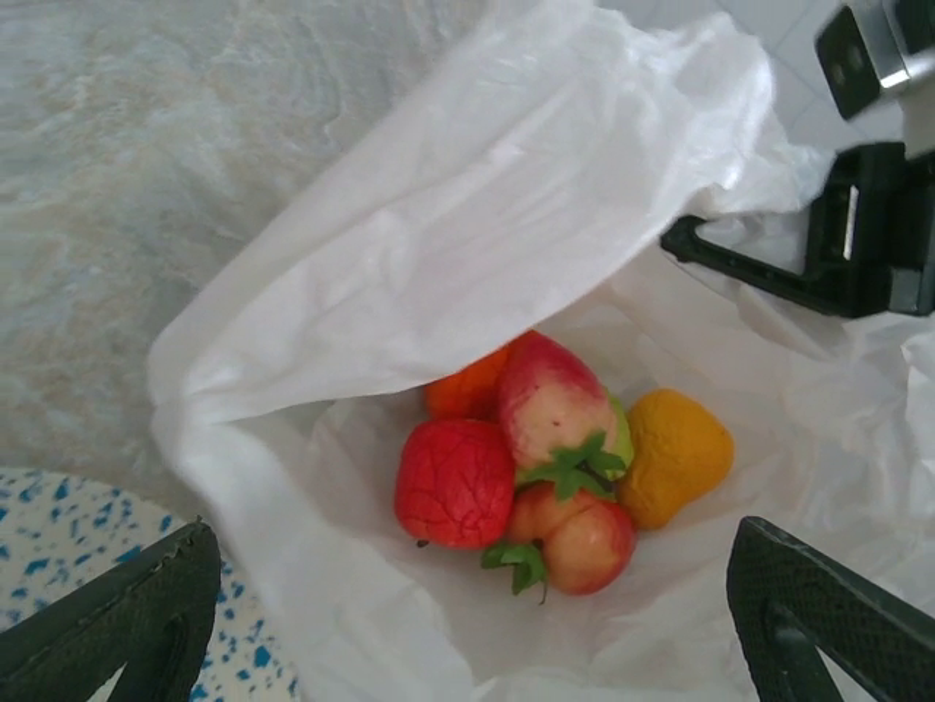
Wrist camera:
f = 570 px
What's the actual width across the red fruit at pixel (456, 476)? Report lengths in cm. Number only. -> 5.4
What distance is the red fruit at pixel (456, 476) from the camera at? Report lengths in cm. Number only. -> 25.4
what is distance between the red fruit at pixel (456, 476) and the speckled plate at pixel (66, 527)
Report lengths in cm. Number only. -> 16.2
